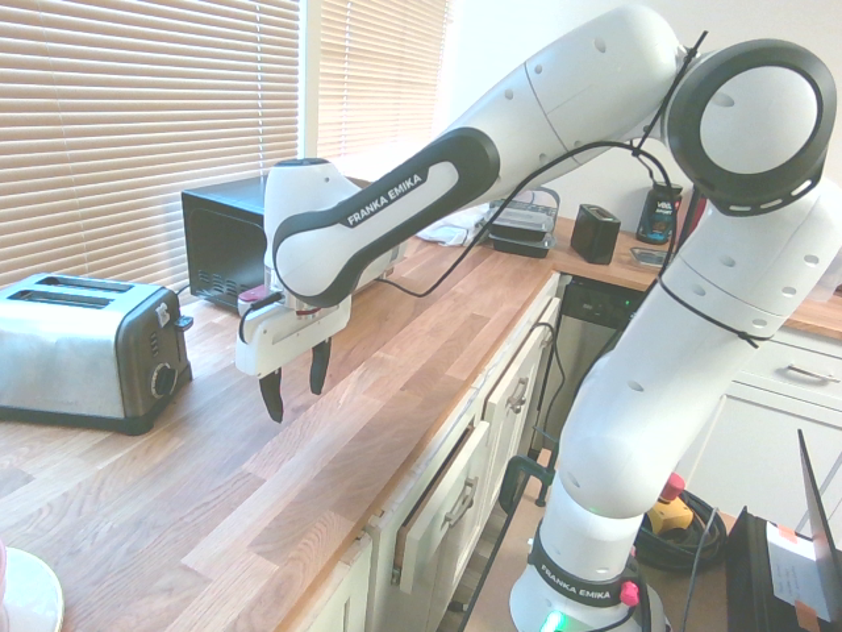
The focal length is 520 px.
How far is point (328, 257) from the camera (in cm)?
50.4
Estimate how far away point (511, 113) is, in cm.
45.5
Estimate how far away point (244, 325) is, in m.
0.609
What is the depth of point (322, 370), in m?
0.780
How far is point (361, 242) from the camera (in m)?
0.496
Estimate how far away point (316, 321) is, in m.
0.714
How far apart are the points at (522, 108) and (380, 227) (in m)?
0.163
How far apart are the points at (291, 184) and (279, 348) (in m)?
0.203
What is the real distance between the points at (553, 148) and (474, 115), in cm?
7.6
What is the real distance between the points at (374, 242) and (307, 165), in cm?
16.8
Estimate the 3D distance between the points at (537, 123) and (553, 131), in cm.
1.5
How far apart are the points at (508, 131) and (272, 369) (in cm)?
41.3
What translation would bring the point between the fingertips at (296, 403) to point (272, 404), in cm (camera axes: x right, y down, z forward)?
-1.9, -0.8, -5.6
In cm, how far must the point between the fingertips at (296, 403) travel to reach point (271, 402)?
6.2
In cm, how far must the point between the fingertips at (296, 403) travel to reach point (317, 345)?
9.1
